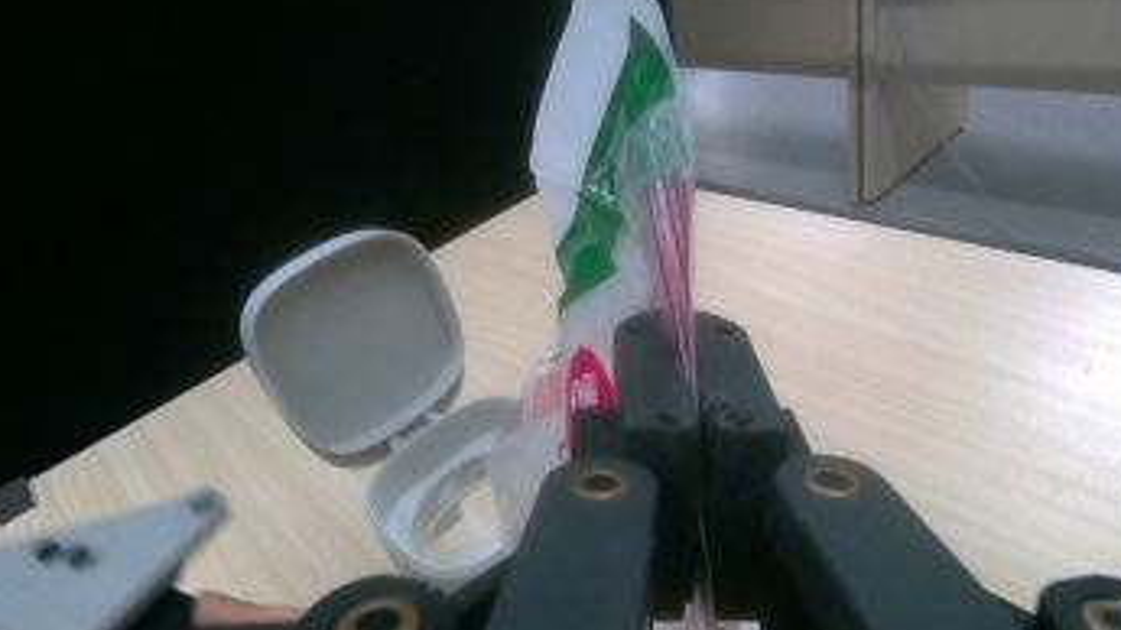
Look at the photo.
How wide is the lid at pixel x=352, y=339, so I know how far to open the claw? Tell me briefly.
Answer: The physical width of the lid at pixel x=352, y=339 comes out to 7.4cm.
